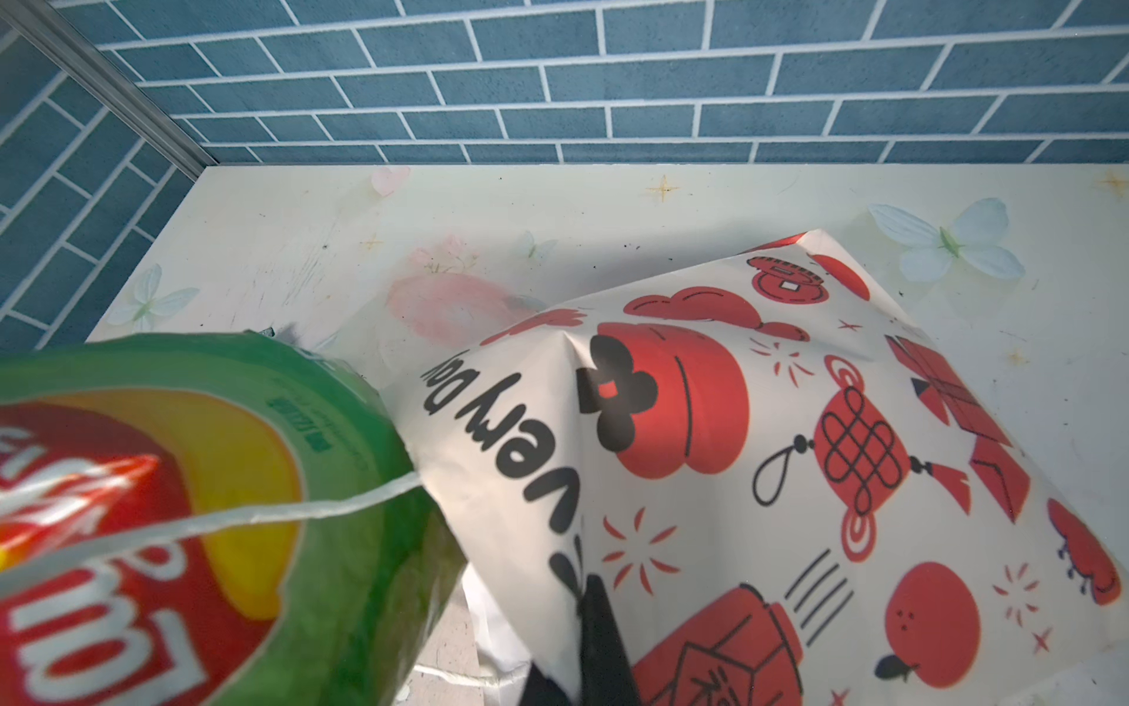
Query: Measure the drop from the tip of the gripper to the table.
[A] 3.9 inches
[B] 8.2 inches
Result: [B]
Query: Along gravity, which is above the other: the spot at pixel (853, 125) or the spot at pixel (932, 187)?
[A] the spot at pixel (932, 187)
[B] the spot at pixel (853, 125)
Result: [B]
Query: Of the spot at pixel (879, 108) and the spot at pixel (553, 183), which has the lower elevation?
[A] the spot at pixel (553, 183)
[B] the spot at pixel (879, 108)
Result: [A]
